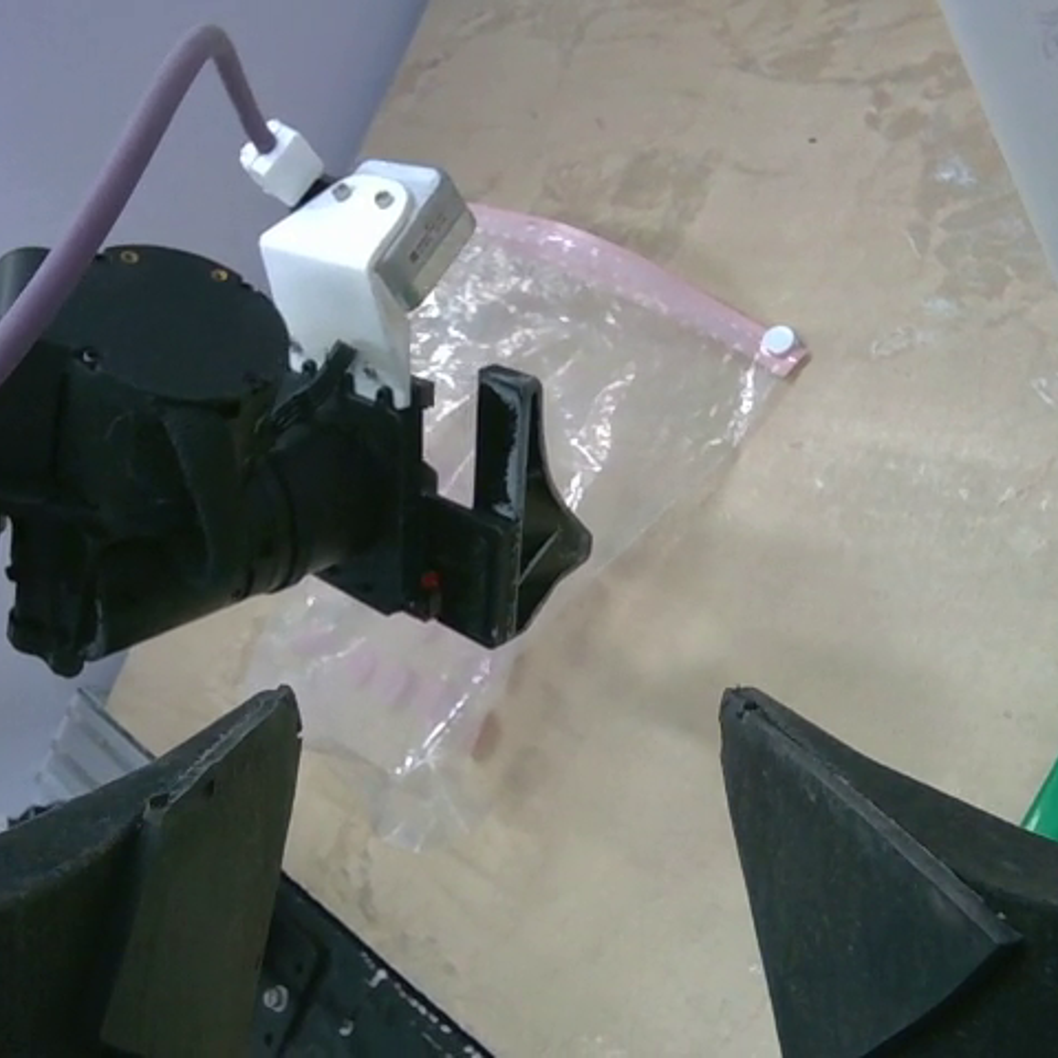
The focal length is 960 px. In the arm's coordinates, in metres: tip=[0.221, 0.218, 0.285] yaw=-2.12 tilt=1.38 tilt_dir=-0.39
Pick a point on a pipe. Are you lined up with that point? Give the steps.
Pipe: at (1039, 45)
Where the gripper would land if lowered straight down: (1004, 909)
Gap right in the picture ~ 0.098 m
Gap up in the picture ~ 0.107 m
Picture right, in the arm's axes = (cos(yaw), sin(yaw)) = (cos(-2.12), sin(-2.12)) = (-0.522, -0.853)
Picture up, in the arm's axes = (-sin(yaw), cos(yaw)) = (0.853, -0.522)
Move = gap right * picture right + gap up * picture up = 0.098 * (-0.522, -0.853) + 0.107 * (0.853, -0.522) = (0.040, -0.139) m
New position = tip + move = (0.221, 0.218) + (0.040, -0.139) = (0.261, 0.079) m
Length of the move = sqrt(0.040**2 + (-0.139)**2) = 0.145 m
Lined up (within 0.02 m)? 0.145 >= 0.02, so no
